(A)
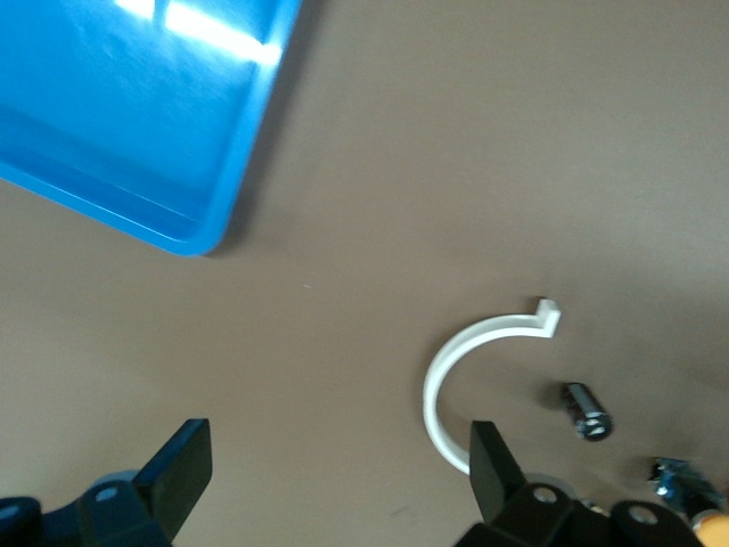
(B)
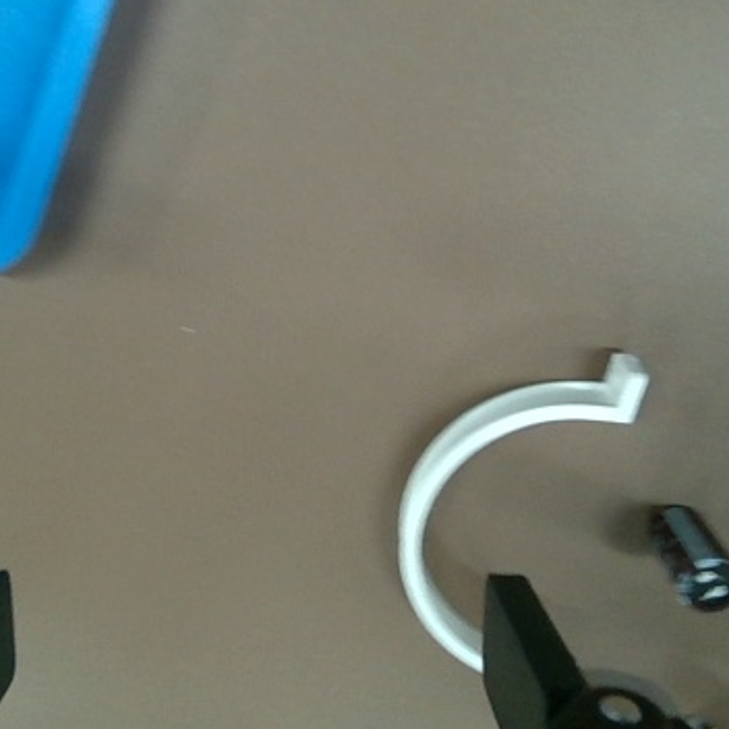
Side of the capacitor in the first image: right.
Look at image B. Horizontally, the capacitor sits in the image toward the right.
